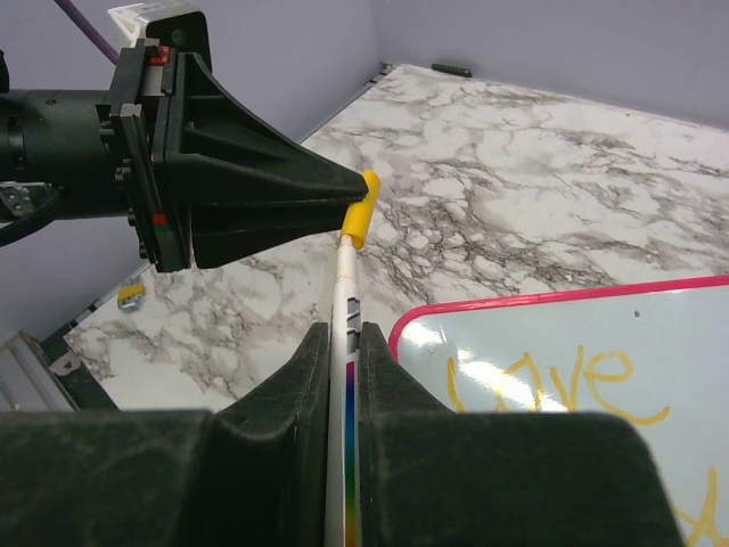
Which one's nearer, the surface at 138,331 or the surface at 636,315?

The surface at 636,315.

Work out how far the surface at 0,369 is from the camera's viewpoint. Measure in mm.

548 mm.

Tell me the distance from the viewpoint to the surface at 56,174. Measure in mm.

181 mm.

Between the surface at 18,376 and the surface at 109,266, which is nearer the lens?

The surface at 18,376.

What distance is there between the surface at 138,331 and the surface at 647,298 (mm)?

529 mm.

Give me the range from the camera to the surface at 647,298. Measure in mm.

252 mm.

